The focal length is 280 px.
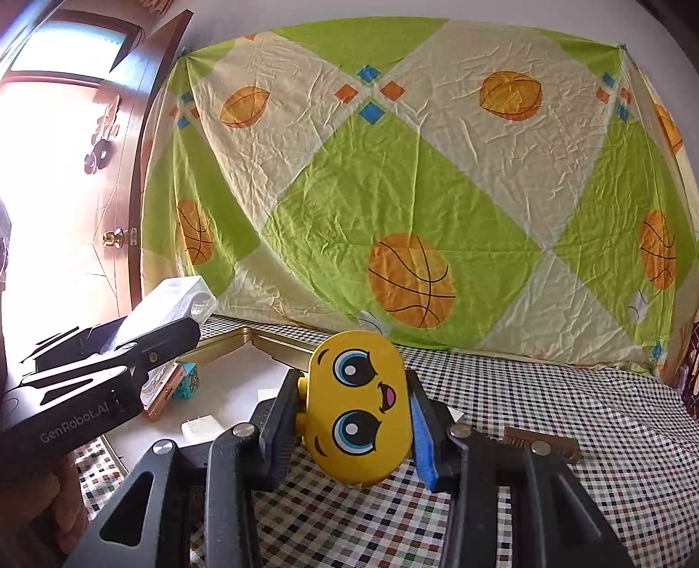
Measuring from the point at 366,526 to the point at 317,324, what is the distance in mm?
437

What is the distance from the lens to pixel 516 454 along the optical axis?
0.062 meters

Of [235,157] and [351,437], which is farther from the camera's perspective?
[235,157]

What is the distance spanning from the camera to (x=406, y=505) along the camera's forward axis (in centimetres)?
16.1

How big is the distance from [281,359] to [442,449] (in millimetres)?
362

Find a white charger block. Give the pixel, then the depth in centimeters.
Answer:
(202, 431), 19.4 centimeters

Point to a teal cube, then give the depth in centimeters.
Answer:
(186, 379), 27.0 centimeters

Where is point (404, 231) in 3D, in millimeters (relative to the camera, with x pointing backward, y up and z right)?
(-455, 88, 92)

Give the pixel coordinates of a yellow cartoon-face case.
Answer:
(357, 408)

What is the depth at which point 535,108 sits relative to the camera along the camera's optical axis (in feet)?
1.157

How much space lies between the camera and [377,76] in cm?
43.0

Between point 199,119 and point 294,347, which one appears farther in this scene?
point 199,119

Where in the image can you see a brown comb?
(541, 436)

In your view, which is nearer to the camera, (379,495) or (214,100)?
(379,495)

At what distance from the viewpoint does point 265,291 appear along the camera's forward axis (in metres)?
0.575

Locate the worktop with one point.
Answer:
[627, 491]

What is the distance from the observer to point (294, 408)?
9.2 cm

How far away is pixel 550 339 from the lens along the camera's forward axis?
1.299 feet

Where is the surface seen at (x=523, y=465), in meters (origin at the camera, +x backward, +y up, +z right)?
(-0.056, -0.052, 0.051)

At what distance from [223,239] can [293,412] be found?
0.573 m

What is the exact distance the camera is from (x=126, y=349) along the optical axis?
0.092 meters

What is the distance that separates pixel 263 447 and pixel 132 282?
0.876 m
